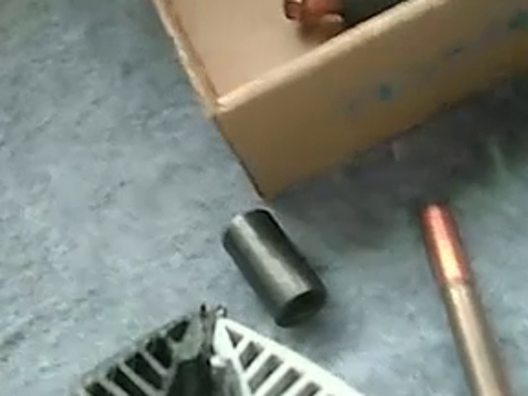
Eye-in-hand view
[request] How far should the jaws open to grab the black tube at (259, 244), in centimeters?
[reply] Just about 1.8cm.
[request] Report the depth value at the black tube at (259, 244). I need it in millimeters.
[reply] Depth: 245mm.
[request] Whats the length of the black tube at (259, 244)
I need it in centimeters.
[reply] Maybe 3.7cm.
